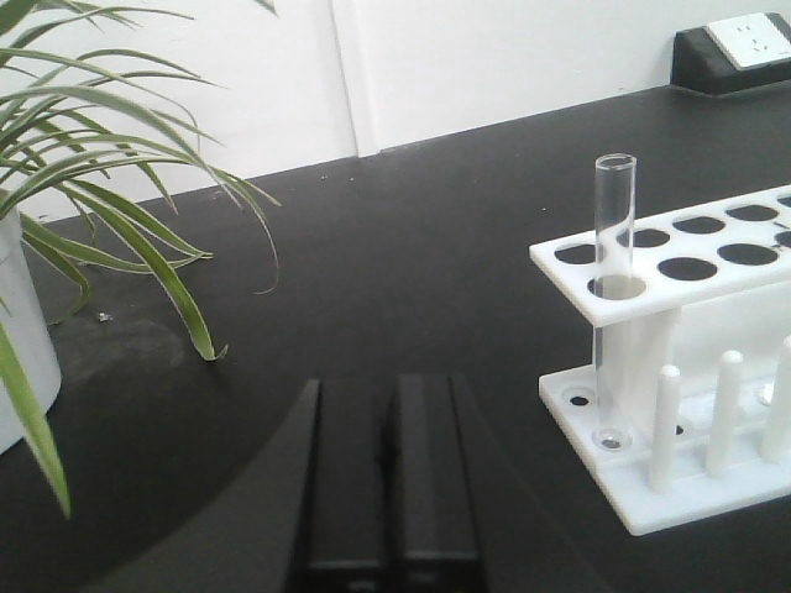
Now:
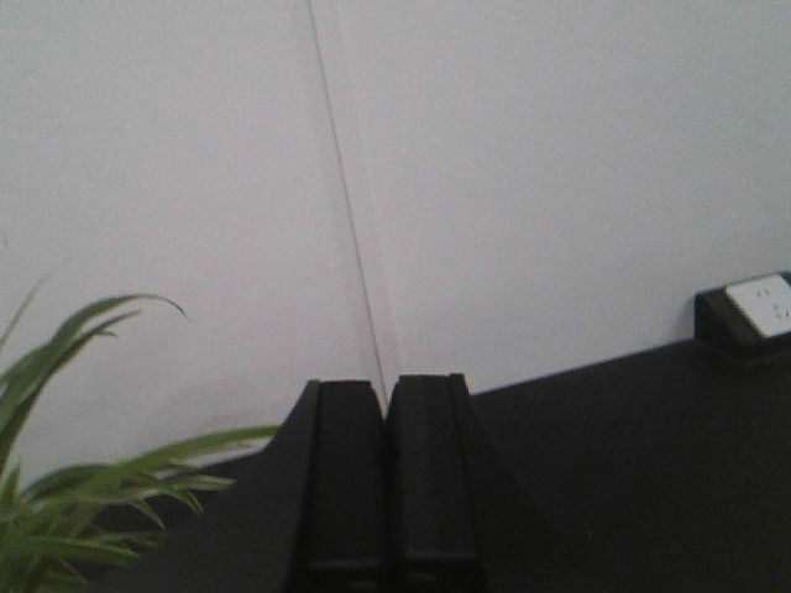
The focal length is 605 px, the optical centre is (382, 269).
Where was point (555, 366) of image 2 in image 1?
[527, 106]
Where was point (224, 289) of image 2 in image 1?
out of view
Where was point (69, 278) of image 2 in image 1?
out of view
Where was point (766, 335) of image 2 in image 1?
[742, 67]
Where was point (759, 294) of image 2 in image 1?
[739, 30]
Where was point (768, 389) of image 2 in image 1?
[737, 110]
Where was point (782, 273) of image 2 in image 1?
[767, 13]
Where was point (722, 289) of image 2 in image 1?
[702, 26]
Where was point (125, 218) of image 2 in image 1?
out of view
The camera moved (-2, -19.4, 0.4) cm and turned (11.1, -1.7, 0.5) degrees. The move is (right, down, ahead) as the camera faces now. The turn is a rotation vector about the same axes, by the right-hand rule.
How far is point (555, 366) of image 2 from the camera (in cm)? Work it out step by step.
Match in image 1: (527, 106)
Lens distortion: small
Corrected for the turn = (527, 106) rotated by (-11.1, 1.7, -0.5) degrees = (540, 225)
Disparity in y = 225 - 366 = -141 px
Pixels from centre = 225 - 269 = -44 px
Depth = (focal length * move down - pixels from centre * move ahead) / disparity = (605 * (-19.4) - (-44) * 0.4) / (-141) = (-11737 - (-17.6)) / (-141) = -11719.4 / (-141) = 83.1 cm
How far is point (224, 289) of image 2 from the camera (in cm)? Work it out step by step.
Match in image 1: out of view, so can't triangulate
Depth by eye: about 71.0 cm
